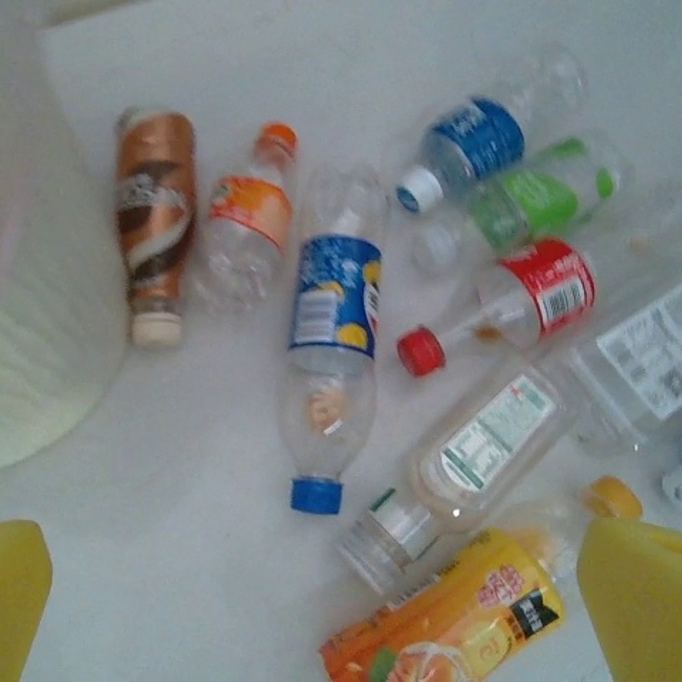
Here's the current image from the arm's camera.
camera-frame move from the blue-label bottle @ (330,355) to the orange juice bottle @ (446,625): 5.8 centimetres to the right, 13.8 centimetres down and 5.3 centimetres back
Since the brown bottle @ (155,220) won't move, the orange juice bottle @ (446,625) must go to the left in the image to meet it.
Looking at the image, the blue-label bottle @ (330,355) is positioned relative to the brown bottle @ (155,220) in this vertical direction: down.
